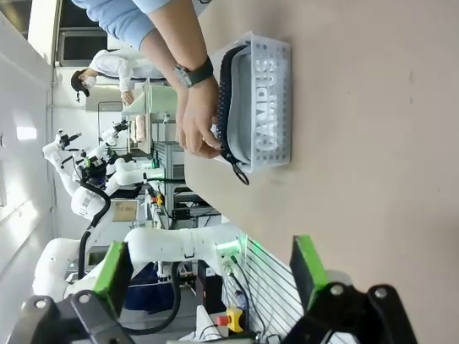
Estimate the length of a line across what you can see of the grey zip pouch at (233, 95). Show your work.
True size ≈ 19.7 cm
Endpoints: (233, 48), (233, 171)
Apparent size = 171 − 48 = 123 px
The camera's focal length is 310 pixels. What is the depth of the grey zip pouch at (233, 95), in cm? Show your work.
Distance = focal length × true size ÷ apparent size = 310 × 19.7 ÷ 123 = 49.7 cm
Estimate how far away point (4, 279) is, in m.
2.78
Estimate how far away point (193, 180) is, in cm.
107.6
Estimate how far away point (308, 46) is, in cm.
40.9
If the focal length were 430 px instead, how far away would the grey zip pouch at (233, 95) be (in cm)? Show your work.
Distance = focal length × true size ÷ apparent size = 430 × 19.7 ÷ 123 = 68.9 cm
